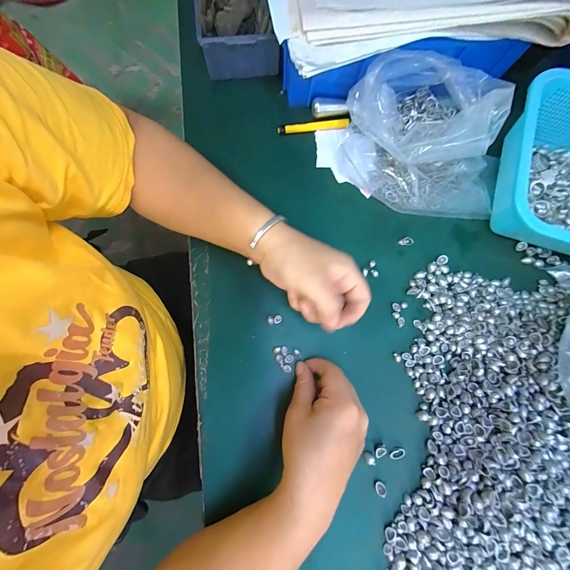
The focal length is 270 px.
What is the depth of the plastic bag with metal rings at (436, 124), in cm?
30.1
